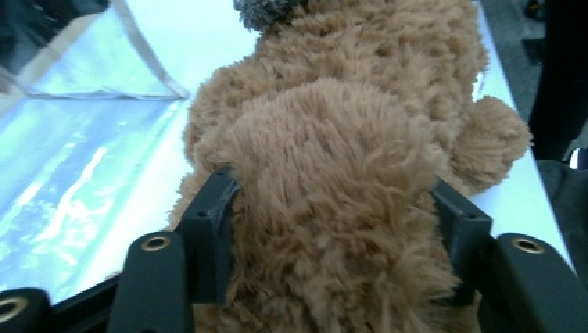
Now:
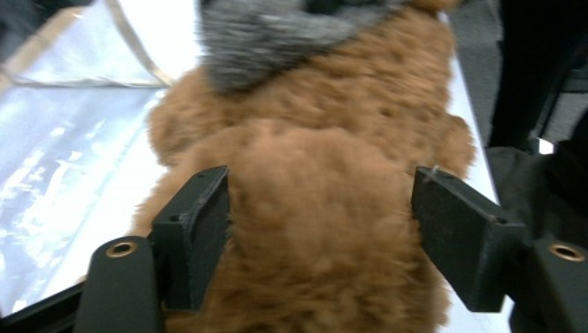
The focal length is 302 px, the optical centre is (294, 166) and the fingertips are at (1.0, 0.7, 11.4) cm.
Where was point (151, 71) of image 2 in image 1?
[165, 82]
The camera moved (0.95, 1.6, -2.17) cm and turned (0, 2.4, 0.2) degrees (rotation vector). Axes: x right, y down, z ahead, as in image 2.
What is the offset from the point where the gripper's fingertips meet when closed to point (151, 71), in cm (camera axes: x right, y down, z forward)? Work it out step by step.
Same point in image 1: (165, 82)
Lens distortion: small
With the camera's turn undone = (165, 82) rotated by (0, -2.4, -0.2) degrees = (149, 81)
Shift in y = 81 - 71 = 10 px
Pixels from centre = 81 - 166 = -85 px
Depth = (focal length * move down - pixels from centre * move ahead) / shift = (302 * 1.6 - (-85) * (-2.17)) / 10 = (483.2 - 184.45) / 10 = 298.75 / 10 = 29.9 cm
Right of the camera = (x - centre x) * depth / focal length = (151 - 294) * 29.9 / 302 = -14.2 cm
Down from the camera = (y - centre y) * depth / focal length = (71 - 166) * 29.9 / 302 = -9.4 cm
From the fingertips = (right, down, depth) - fingertips = (-14.2, -9.4, 29.9) - (1.0, 0.7, 11.4) = (-15.2, -10.1, 18.5) cm
Would the fingertips close on that exact spot? no
